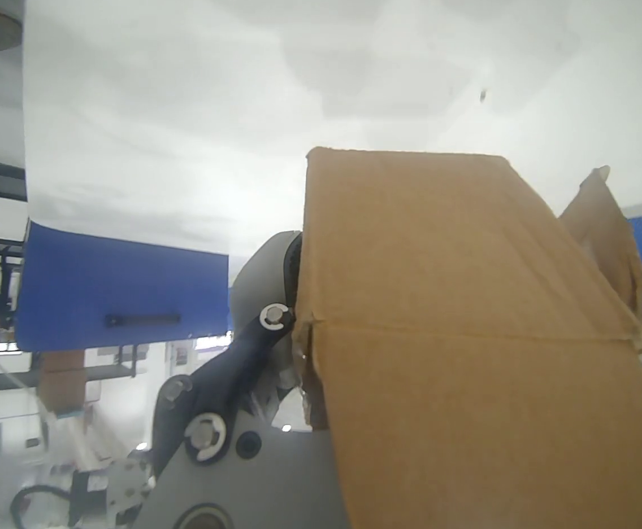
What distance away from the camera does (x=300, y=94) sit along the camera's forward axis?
16.0 cm

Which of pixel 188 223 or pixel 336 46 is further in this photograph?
pixel 188 223

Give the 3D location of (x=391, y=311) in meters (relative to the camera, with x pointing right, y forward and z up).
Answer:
(0.018, 0.071, -0.012)

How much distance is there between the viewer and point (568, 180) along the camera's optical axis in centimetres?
29.3

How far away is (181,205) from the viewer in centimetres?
31.6

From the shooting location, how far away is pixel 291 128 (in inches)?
7.54

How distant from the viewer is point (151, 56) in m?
0.125

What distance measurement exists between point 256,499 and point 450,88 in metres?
0.209

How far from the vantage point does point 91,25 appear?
0.105 meters

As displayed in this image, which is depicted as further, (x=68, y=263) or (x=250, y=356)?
(x=68, y=263)

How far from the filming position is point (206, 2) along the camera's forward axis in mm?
103

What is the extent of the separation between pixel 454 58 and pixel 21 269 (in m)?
0.660

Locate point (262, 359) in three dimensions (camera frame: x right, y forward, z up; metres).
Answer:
(-0.017, 0.078, -0.027)

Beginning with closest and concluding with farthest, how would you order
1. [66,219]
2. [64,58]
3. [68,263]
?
[64,58] → [66,219] → [68,263]

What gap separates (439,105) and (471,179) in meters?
0.100

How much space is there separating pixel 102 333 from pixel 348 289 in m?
0.610

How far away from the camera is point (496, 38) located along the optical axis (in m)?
0.126
